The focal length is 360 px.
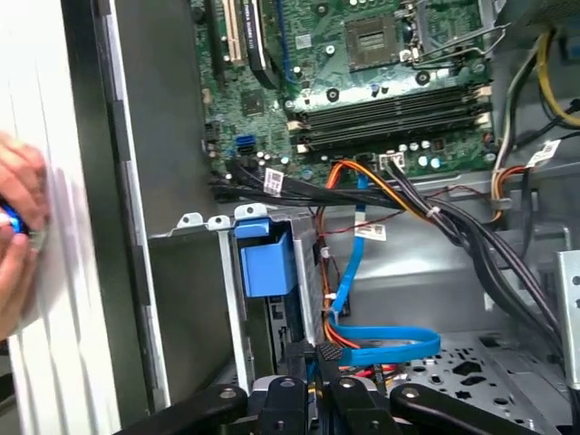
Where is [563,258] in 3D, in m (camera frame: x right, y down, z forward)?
(0.118, 0.016, 0.153)

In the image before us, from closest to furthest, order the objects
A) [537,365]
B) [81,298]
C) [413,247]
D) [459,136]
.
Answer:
[537,365], [459,136], [413,247], [81,298]

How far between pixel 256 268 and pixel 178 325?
9.2 cm

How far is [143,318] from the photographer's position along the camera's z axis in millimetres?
187

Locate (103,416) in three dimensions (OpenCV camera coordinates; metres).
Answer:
(-0.205, 0.217, 0.396)

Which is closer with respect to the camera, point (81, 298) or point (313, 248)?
point (313, 248)

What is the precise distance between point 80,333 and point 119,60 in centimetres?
33.2

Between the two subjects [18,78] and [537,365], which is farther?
[18,78]

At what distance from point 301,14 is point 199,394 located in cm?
31.7

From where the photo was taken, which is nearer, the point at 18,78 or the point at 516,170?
the point at 516,170

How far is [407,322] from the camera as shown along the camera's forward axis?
32.5cm

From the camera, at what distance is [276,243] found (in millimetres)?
195

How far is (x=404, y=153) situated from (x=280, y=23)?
153 mm

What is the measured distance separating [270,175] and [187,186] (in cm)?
6.6

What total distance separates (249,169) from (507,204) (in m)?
0.206

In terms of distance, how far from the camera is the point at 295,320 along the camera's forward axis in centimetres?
19.4

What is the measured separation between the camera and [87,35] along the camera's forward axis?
7.13 inches

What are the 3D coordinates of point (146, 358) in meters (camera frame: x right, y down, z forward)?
(-0.074, 0.071, 0.186)

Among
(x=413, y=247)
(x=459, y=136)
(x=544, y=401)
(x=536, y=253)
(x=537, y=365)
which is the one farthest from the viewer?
(x=413, y=247)

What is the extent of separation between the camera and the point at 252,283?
7.33 inches

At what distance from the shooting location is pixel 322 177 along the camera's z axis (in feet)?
1.038

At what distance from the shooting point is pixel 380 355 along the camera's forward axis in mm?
170

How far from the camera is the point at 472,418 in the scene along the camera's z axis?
9.5cm
